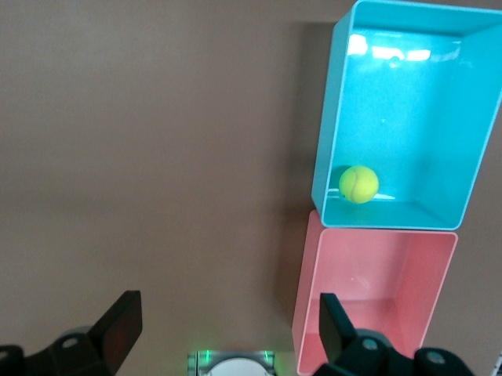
Input: I'm curious how wide the small fuzzy yellow-green tennis ball located at (359, 179) is. (Unit: cm) Just the number.
Output: 6.4
Input: Please report the distance between the lens and the pink bin located at (386, 274). (Unit: cm) Just the number.
Output: 64.2
Input: Depth to the blue bin located at (413, 85), please. (Unit: cm) Just the number.
Output: 51.9
